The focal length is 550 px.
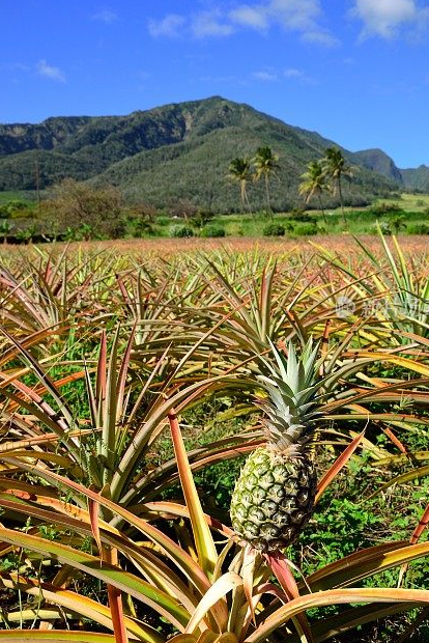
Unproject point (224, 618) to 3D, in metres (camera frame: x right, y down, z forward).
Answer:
(0.02, 0.65, 1.23)

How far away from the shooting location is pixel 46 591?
1.45m

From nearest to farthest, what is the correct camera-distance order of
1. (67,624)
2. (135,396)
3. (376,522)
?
(67,624), (376,522), (135,396)

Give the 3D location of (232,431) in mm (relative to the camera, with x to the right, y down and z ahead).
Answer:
(98, 591, 2965)

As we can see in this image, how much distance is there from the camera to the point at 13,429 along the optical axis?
220cm

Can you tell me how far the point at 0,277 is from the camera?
4.37 meters

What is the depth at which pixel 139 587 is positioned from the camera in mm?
1277

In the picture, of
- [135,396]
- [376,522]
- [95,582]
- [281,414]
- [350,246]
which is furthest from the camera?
[350,246]

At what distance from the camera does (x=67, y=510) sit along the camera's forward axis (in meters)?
1.67

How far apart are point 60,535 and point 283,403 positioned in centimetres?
94

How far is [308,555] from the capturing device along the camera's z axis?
2012mm

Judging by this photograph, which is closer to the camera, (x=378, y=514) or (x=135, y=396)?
(x=378, y=514)

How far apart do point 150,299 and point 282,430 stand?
2.71 meters

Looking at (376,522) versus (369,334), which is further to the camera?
(369,334)

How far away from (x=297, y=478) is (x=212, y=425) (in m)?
1.80

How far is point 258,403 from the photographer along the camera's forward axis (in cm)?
113

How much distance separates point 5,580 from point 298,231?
93.0 ft

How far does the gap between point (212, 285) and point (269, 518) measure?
2.40 metres

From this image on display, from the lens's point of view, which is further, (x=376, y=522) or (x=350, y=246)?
(x=350, y=246)

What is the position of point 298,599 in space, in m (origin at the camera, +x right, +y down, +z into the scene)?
(0.16, 0.54, 1.07)

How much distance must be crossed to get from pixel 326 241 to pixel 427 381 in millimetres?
10597

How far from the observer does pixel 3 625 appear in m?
1.60

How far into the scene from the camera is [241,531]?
110 centimetres
